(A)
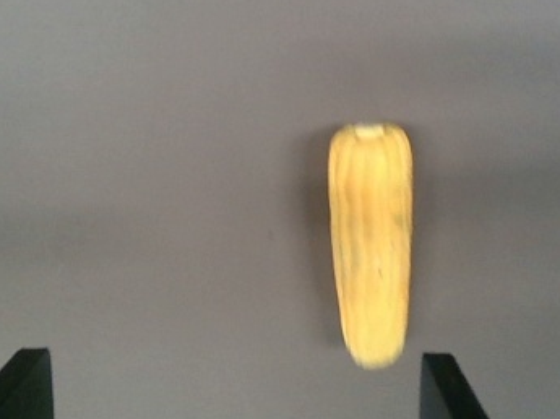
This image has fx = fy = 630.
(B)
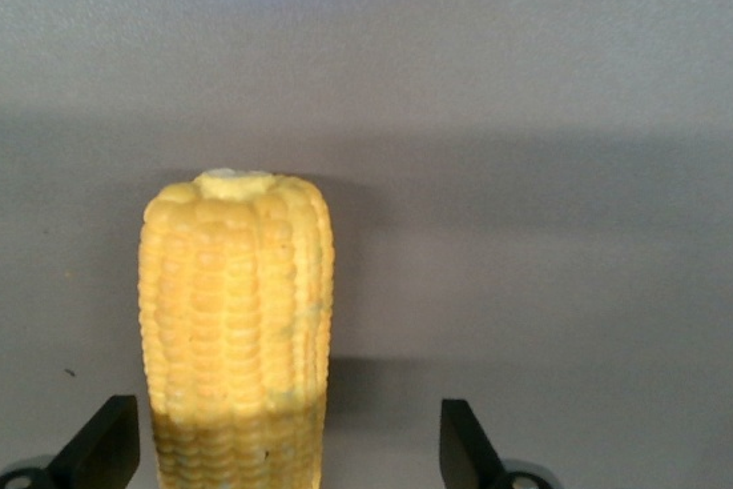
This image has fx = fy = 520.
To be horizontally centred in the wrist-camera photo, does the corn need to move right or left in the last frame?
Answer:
Right
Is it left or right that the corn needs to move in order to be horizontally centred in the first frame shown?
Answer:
Left
